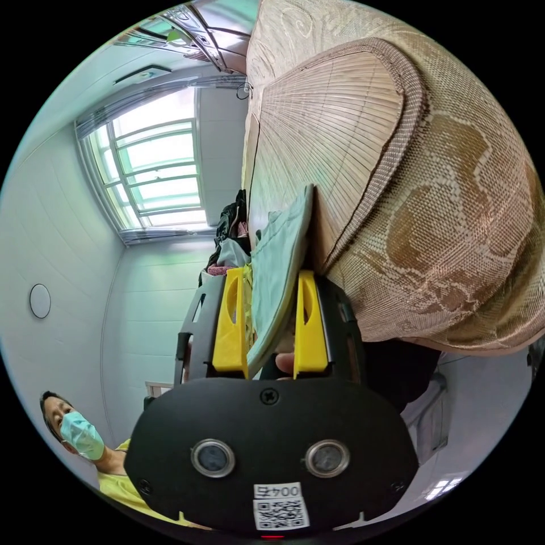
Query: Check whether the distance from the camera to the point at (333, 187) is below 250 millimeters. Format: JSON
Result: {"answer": true}
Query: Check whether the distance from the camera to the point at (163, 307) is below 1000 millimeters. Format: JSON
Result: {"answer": false}
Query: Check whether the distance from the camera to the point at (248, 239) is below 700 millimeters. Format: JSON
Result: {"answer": false}
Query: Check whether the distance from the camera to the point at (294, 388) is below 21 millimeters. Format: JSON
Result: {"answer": false}
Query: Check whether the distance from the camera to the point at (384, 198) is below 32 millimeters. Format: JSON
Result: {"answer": false}
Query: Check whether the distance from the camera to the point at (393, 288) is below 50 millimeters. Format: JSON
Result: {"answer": false}
